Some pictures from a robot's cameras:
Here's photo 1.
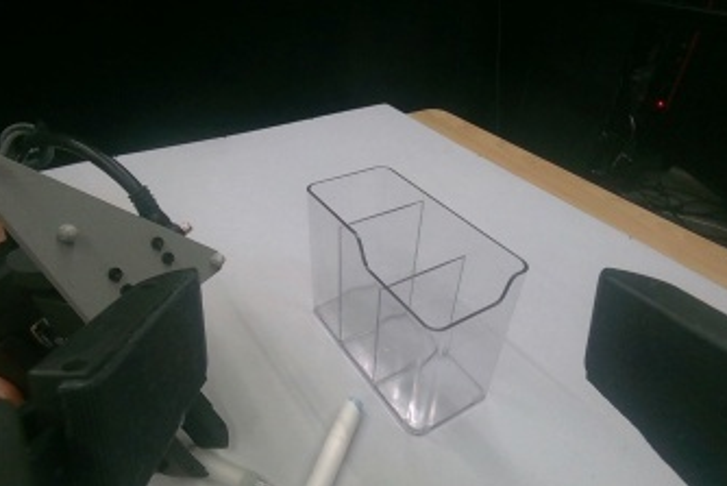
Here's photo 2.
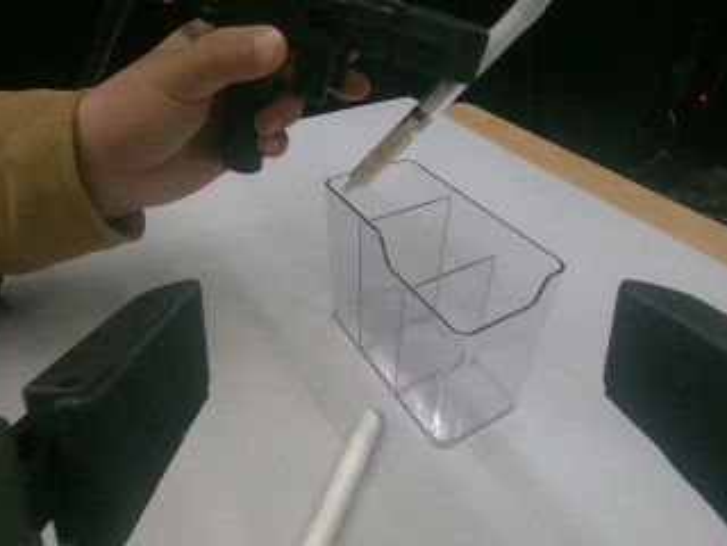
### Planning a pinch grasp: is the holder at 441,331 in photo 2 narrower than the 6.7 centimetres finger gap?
No.

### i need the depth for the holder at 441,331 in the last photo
It's roughly 21.7 centimetres from the lens.

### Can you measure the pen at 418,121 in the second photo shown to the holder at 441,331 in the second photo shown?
Close to 10.5 centimetres.

